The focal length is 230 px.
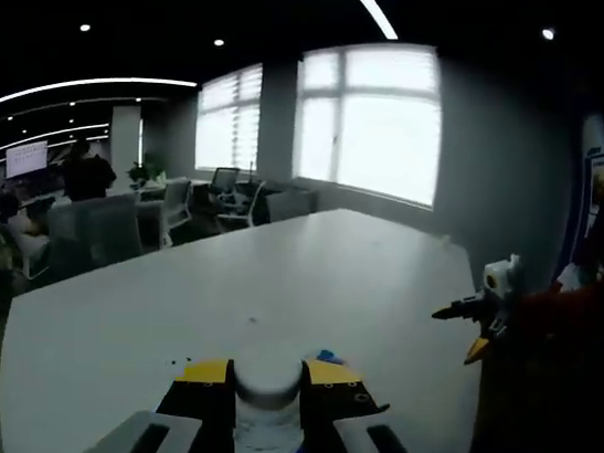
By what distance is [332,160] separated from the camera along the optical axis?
2.61 meters

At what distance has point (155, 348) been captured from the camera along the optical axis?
385mm

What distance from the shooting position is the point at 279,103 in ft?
9.09

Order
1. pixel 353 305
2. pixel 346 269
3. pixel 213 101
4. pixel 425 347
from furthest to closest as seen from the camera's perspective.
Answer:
pixel 213 101
pixel 346 269
pixel 353 305
pixel 425 347

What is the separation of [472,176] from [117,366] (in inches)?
99.04

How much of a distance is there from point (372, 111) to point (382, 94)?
8.85 inches

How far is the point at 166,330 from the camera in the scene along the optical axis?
1.446 feet

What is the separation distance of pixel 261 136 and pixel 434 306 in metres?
3.06

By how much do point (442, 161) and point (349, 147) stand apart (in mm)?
1024

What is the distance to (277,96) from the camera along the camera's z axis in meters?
2.77

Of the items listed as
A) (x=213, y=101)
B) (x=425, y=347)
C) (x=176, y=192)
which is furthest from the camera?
(x=213, y=101)

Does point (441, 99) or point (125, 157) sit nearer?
point (441, 99)

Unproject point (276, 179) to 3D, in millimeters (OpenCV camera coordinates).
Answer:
(-334, -630, 3081)

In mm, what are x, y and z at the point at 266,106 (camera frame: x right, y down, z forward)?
(-456, -1669, 2918)

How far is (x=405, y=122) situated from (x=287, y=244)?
1906mm

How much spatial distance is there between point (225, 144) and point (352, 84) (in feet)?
7.61

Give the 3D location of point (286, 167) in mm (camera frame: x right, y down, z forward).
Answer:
(-192, -762, 2947)

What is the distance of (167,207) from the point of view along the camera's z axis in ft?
7.09

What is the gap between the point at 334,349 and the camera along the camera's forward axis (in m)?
0.45

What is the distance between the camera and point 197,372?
0.08 metres

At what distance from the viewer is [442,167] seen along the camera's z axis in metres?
1.87

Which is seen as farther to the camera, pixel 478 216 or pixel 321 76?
pixel 321 76
